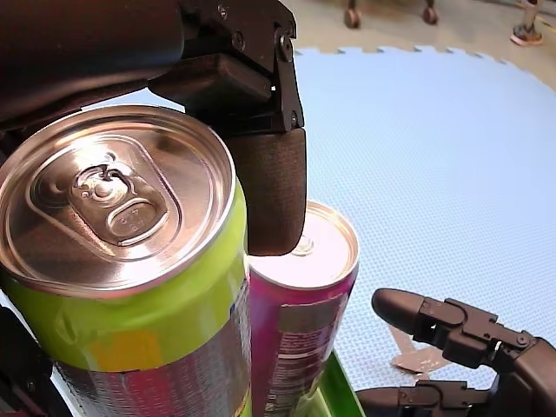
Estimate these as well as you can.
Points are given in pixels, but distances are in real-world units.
| distance between the spot at pixel (505,377) and the spot at pixel (427,190) | 12.5 inches. |
| viewer distance to the spot at pixel (383,274) | 17.7 inches. |
| the spot at pixel (474,16) camera depth | 80.2 inches. |
| distance from camera to the spot at pixel (427,190) | 20.6 inches. |
